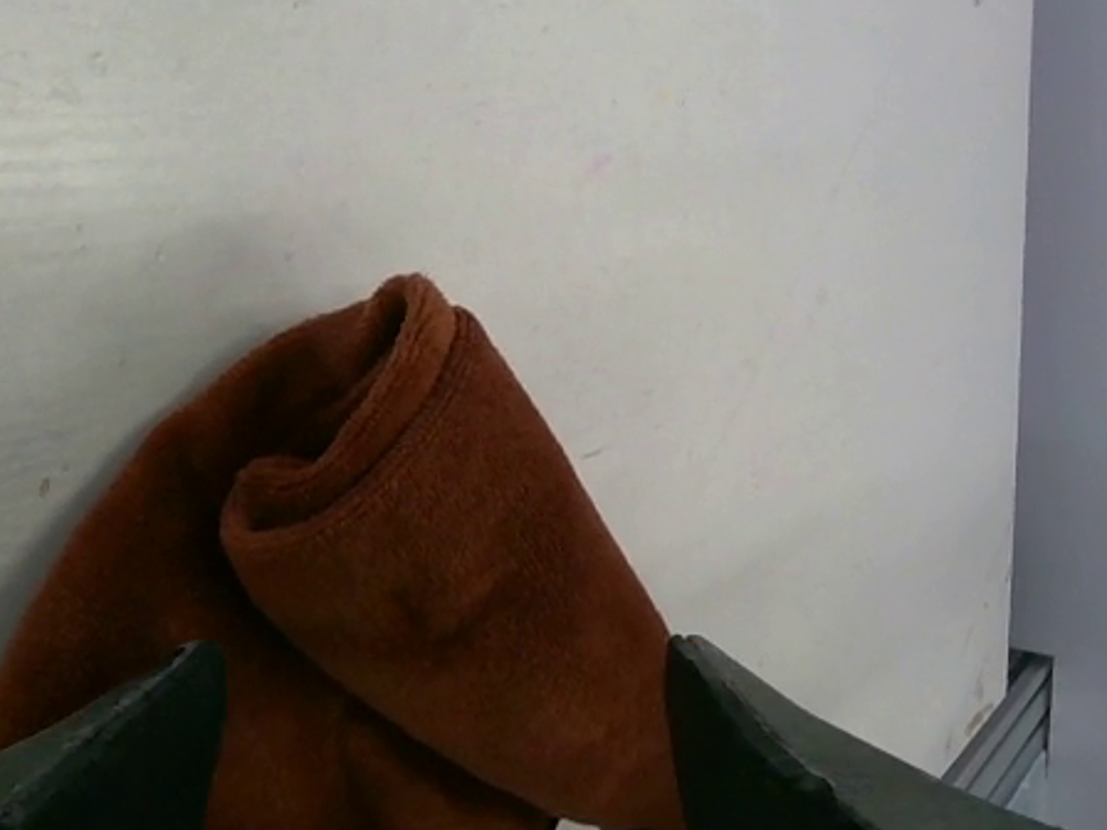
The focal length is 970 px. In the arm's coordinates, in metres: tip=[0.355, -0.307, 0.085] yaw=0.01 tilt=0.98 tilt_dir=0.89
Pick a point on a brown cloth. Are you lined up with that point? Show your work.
Brown cloth: pixel (366, 517)
Where the gripper would land if lowered vertically: (297, 597)
Offset right in the picture: about 0.008 m
Offset up in the picture: about 0.016 m
Picture right, in the arm's axes = (cos(yaw), sin(yaw)) = (cos(0.01), sin(0.01)) = (1.000, 0.010)
Picture up, in the arm's axes = (-sin(yaw), cos(yaw)) = (-0.010, 1.000)
Move = offset right * picture right + offset up * picture up = 0.008 * (1.000, 0.010) + 0.016 * (-0.010, 1.000) = (0.008, 0.016) m
Goal = tip + move = (0.355, -0.307) + (0.008, 0.016) = (0.363, -0.291) m
Distance to move = sqrt(0.008^2 + 0.016^2) = 0.018 m
Lined up (within 0.02 m)? 0.018 < 0.02, so yes
